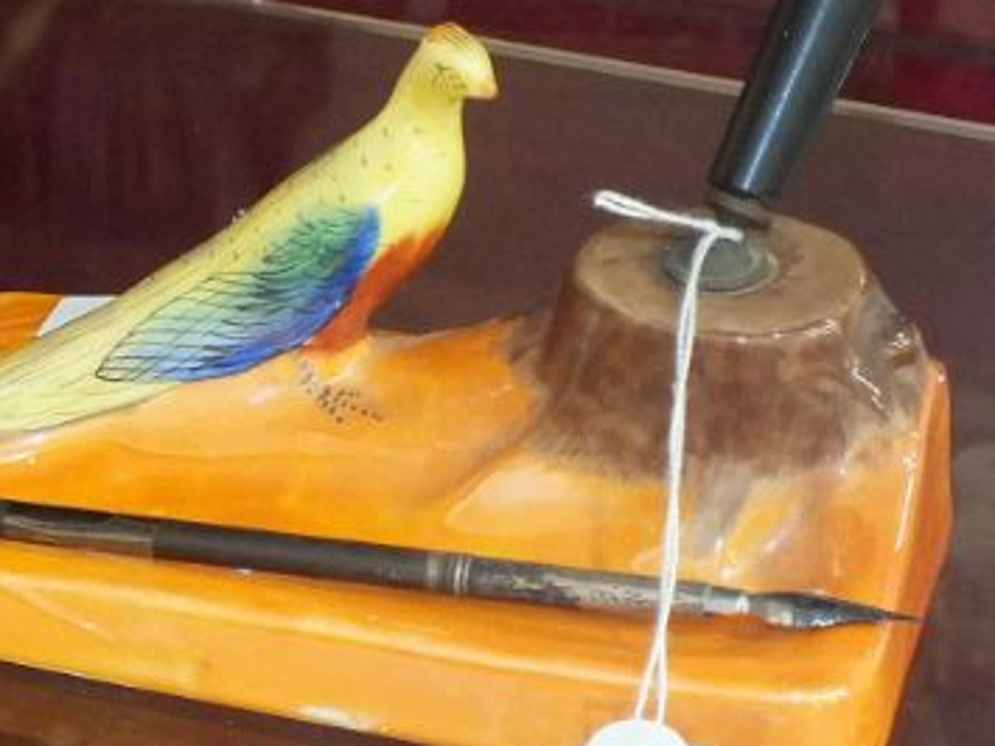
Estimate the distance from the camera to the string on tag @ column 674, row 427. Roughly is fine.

About 47 cm

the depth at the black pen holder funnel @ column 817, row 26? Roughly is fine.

About 48 cm

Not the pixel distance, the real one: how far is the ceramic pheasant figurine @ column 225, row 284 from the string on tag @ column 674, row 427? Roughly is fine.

About 7 cm

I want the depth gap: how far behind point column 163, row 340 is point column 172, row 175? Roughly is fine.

About 15 cm

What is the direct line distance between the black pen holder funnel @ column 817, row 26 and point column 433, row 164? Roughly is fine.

About 6 cm

